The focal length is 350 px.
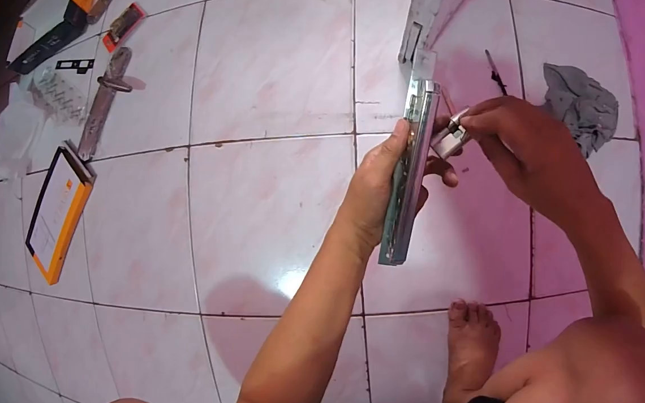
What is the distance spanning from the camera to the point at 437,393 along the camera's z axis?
1.773ft

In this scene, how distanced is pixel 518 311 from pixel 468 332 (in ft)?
0.354

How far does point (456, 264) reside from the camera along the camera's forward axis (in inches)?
21.47

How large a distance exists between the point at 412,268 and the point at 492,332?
0.591 feet

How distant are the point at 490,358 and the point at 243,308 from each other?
0.440 metres

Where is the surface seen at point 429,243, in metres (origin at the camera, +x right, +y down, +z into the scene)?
(0.176, 0.069, 0.554)

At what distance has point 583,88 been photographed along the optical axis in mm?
479

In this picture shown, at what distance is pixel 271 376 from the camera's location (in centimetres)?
32.0

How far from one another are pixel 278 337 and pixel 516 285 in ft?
1.395

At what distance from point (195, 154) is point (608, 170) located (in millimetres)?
764

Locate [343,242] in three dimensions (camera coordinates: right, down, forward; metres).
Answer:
(0.022, 0.042, 0.358)

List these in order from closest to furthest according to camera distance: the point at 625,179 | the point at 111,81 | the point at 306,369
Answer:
the point at 306,369, the point at 625,179, the point at 111,81

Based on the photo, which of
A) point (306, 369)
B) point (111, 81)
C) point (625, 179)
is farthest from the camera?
point (111, 81)

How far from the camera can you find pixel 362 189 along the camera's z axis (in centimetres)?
33.6

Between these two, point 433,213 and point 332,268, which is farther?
point 433,213

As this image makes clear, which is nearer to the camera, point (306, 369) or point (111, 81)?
point (306, 369)

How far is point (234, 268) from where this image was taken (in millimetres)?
586

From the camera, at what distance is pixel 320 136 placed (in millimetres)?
571

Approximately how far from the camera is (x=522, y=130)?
0.228 metres

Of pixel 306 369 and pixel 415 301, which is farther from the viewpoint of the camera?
pixel 415 301

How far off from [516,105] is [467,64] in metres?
0.349

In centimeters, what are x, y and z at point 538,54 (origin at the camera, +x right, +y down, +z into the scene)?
(38.9, -28.6, 51.8)

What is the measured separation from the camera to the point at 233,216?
0.584 m
